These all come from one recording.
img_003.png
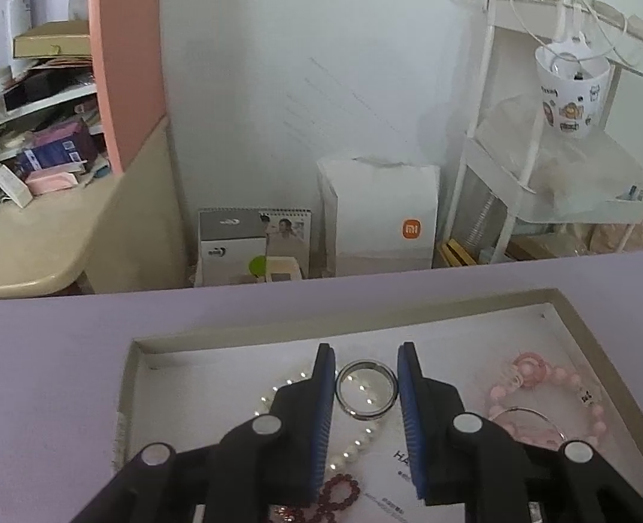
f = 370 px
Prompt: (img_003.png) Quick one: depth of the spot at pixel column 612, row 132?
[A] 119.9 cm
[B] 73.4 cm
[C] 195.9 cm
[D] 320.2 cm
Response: B

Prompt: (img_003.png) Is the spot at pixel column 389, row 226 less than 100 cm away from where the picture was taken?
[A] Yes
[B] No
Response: A

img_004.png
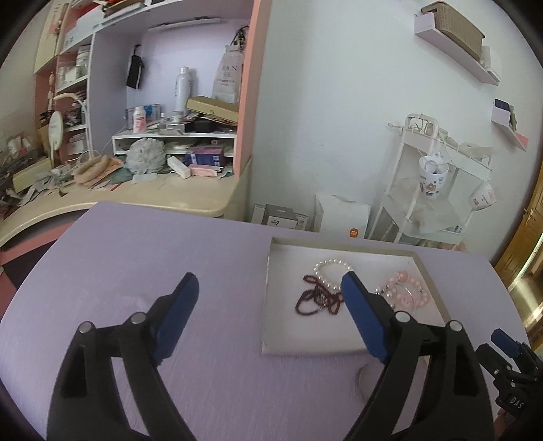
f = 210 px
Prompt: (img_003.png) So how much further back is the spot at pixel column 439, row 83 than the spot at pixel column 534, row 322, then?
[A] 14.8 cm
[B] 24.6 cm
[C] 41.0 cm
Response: C

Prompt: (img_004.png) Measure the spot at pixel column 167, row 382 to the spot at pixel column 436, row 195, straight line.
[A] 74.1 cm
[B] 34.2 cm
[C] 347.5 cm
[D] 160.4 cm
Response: A

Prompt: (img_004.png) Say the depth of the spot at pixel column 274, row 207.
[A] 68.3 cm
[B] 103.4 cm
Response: A

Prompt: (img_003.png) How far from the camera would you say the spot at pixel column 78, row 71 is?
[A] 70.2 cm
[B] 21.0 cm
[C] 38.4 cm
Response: C

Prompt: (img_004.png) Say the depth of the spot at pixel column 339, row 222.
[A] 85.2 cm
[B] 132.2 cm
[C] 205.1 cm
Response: A

